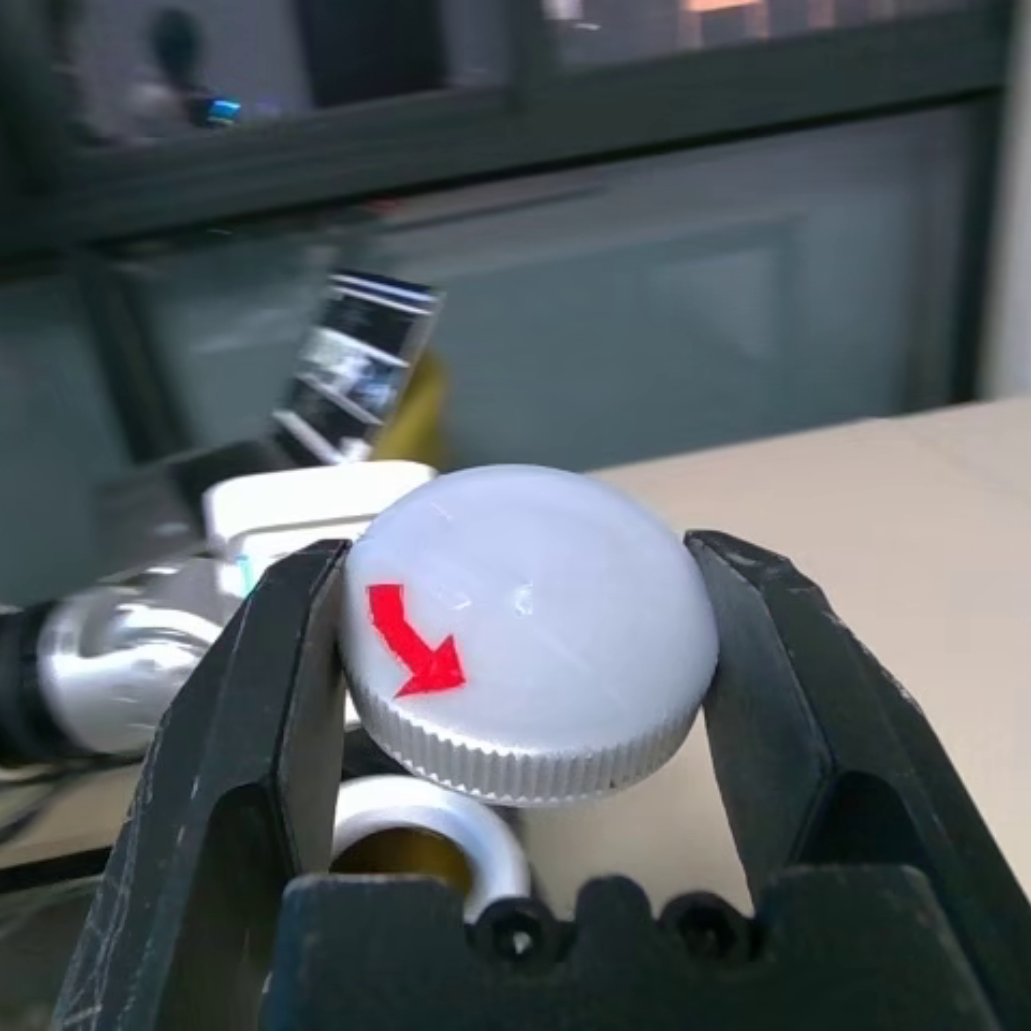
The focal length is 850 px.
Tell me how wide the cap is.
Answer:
48 mm
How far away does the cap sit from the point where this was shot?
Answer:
104 mm
